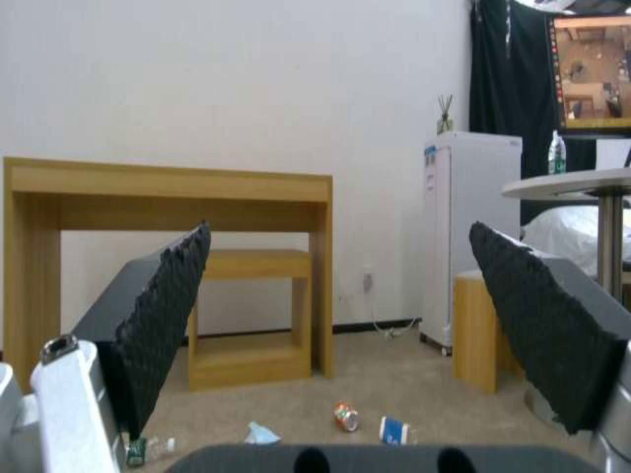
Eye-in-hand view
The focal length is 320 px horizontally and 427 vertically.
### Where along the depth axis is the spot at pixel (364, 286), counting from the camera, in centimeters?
232.8 centimeters

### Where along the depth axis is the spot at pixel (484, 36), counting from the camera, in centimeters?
254.6 centimeters

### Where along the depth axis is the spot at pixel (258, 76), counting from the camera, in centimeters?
209.3 centimeters

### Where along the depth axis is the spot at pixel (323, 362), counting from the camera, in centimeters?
159.6 centimeters

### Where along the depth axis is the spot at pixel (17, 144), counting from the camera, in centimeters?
173.4 centimeters

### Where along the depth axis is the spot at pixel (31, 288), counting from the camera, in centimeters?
134.7 centimeters

